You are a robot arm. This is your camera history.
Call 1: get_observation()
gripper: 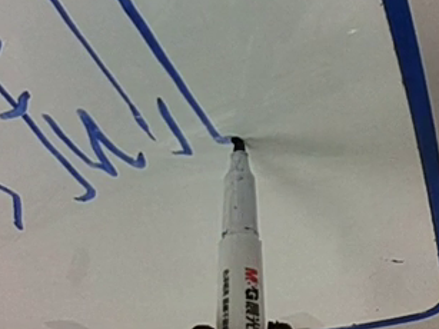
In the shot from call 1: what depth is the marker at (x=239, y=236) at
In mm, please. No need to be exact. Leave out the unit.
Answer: 111
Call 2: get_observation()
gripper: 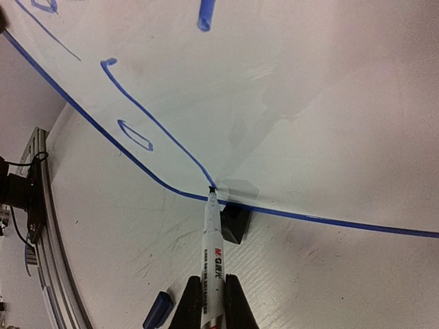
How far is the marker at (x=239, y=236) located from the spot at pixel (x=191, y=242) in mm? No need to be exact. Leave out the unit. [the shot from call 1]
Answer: 72
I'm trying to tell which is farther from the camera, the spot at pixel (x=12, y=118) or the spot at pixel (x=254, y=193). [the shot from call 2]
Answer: spot at pixel (x=12, y=118)
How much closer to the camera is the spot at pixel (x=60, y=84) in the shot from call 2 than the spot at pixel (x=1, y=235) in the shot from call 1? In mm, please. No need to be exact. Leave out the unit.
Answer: 95
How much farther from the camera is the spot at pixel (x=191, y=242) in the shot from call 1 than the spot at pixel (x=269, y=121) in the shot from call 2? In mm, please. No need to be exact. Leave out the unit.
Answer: 108
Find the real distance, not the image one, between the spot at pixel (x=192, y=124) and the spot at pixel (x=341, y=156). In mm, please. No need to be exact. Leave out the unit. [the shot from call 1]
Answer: 43
